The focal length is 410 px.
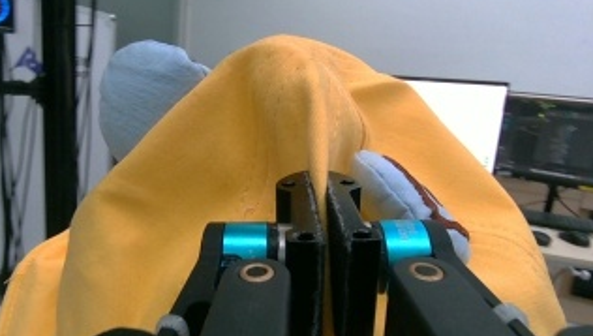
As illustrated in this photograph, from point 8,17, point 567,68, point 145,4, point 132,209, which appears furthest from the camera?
point 145,4

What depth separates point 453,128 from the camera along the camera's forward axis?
1.649 meters

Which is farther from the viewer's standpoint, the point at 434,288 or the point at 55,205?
the point at 55,205

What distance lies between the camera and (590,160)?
1.540 meters

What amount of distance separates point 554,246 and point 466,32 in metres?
1.509

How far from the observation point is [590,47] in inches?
88.40

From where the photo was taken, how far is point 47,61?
1243 millimetres

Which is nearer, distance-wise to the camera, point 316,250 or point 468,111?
point 316,250

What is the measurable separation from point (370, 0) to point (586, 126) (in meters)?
1.482

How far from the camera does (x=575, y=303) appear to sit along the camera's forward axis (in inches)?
90.04

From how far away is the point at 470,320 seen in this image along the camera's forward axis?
0.193 feet

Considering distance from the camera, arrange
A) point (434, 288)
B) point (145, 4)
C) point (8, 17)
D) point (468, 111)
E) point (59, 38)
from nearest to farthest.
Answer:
point (434, 288)
point (8, 17)
point (59, 38)
point (468, 111)
point (145, 4)

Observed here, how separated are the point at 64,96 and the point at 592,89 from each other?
8.307 ft

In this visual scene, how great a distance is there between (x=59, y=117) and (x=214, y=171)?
133.4 centimetres

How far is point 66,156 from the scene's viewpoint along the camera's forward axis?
4.243ft

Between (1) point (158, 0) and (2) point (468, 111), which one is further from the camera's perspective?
(1) point (158, 0)

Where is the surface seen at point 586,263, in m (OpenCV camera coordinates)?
(0.852, 0.284, 1.236)

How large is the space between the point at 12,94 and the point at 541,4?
2.502 meters

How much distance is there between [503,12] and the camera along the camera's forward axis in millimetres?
2339

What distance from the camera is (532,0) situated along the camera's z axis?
2.287 metres

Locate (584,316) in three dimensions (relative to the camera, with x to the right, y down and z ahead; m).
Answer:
(1.568, 0.812, 2.274)

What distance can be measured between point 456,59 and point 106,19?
2.023 meters

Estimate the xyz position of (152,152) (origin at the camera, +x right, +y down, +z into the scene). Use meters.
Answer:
(-0.059, -0.006, 0.163)
